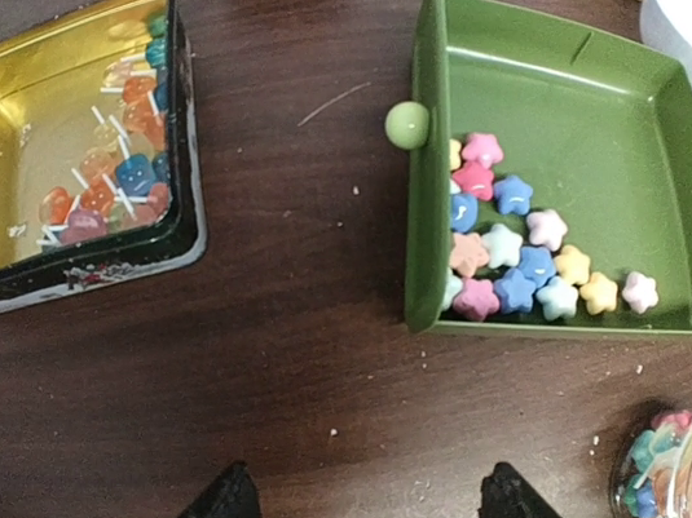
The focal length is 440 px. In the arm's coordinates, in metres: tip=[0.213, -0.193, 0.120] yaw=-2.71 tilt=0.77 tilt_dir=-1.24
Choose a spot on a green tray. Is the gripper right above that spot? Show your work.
Green tray: pixel (615, 106)
Where the gripper would land: (348, 447)
Gap right in the image: about 0.188 m
Gap up in the image: about 0.215 m
Image right, in the arm's axes = (cos(yaw), sin(yaw)) = (cos(-2.71), sin(-2.71)) = (-0.908, -0.418)
Image up, in the arm's axes = (-sin(yaw), cos(yaw)) = (0.418, -0.908)
Move = gap right * image right + gap up * image up = 0.188 * (-0.908, -0.418) + 0.215 * (0.418, -0.908) = (-0.081, -0.274) m
Target = tip + move = (0.213, -0.193) + (-0.081, -0.274) = (0.132, -0.467) m
Length of the move = sqrt((-0.081)^2 + (-0.274)^2) = 0.286 m
Lined up (within 0.02 m)? 0.286 >= 0.02, so no
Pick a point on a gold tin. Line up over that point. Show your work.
Gold tin: pixel (57, 156)
Where the gripper would land: (348, 447)
Gap right in the image: about -0.190 m
Gap up in the image: about 0.155 m
Image right, in the arm's axes = (cos(yaw), sin(yaw)) = (cos(-2.71), sin(-2.71)) = (-0.908, -0.418)
Image up, in the arm's axes = (-sin(yaw), cos(yaw)) = (0.418, -0.908)
Move = gap right * image right + gap up * image up = -0.190 * (-0.908, -0.418) + 0.155 * (0.418, -0.908) = (0.237, -0.061) m
Target = tip + move = (0.213, -0.193) + (0.237, -0.061) = (0.450, -0.254) m
Length of the move = sqrt(0.237^2 + (-0.061)^2) = 0.245 m
Lined up to begin with (within 0.02 m)? 0.245 >= 0.02, so no
